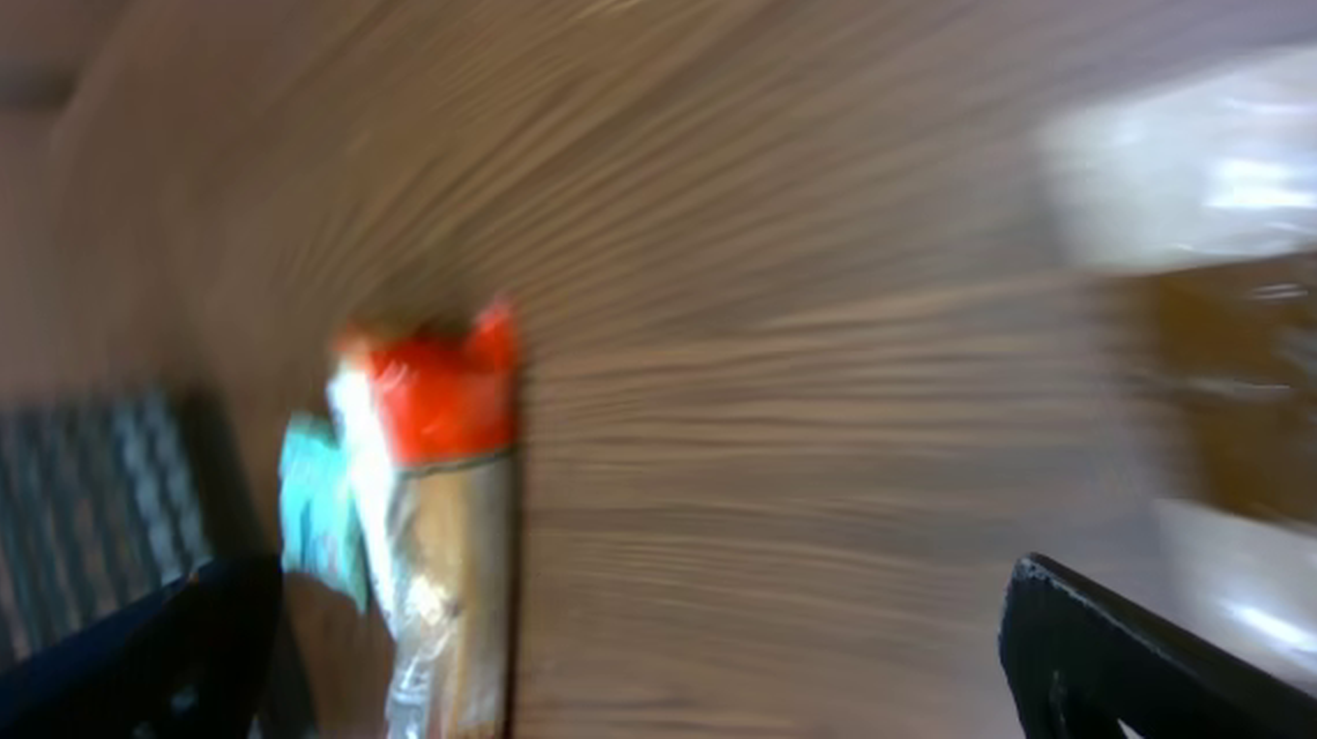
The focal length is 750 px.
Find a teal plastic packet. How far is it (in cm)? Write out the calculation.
Pixel: (322, 541)
Opposite edges: (308, 417), (326, 585)
Span in pixels = sqrt((326 - 308)^2 + (585 - 417)^2) = 169 px
Physical span: about 11.7 cm
Depth = focal length * physical span / span in pixels = 750 * 11.7 / 169 = 51.9 cm
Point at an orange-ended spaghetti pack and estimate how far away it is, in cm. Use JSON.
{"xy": [423, 384], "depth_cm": 35.6}
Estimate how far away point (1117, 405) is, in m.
0.214
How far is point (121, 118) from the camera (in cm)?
69.3
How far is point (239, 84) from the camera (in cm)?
52.8
